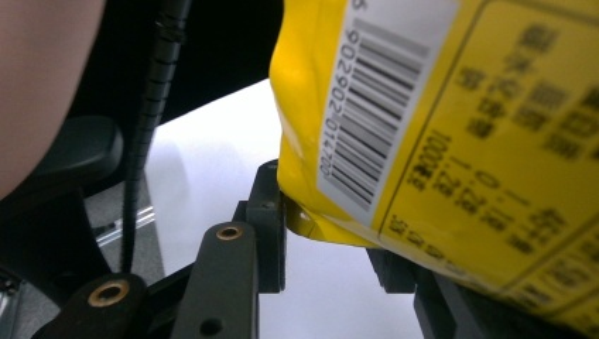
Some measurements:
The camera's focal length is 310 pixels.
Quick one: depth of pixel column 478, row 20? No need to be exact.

Pixel column 478, row 20 is at a depth of 46 mm.

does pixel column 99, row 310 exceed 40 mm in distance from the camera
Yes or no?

Yes.

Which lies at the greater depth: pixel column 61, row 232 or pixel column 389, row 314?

For pixel column 61, row 232 versus pixel column 389, row 314, the deeper object is pixel column 61, row 232.

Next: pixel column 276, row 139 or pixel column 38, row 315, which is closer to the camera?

Looking at pixel column 276, row 139 and pixel column 38, row 315, the camera sits closer to pixel column 276, row 139.

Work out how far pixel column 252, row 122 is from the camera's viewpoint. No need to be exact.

The distance between the lens and pixel column 252, row 122 is 355 mm.

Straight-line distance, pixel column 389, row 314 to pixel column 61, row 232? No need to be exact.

distance from pixel column 389, row 314 to pixel column 61, row 232 is roughly 295 mm

